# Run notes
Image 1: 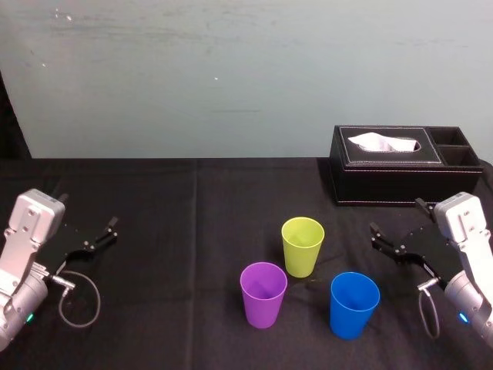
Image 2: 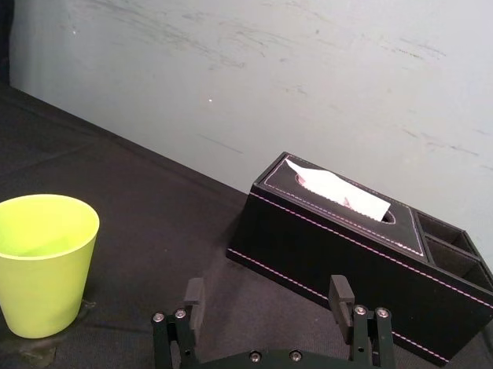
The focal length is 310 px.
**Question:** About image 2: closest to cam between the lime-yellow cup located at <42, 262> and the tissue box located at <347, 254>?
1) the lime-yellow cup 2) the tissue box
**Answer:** 1)

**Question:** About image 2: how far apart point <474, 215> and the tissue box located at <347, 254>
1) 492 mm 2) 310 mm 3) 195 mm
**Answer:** 1)

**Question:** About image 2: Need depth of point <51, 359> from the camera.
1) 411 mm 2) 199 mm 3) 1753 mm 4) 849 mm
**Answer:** 2)

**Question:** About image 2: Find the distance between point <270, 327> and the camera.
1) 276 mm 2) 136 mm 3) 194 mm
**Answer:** 1)

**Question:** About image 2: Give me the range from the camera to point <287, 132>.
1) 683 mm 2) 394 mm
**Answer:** 1)

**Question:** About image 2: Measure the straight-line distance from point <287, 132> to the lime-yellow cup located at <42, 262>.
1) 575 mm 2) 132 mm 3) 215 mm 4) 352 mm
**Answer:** 1)

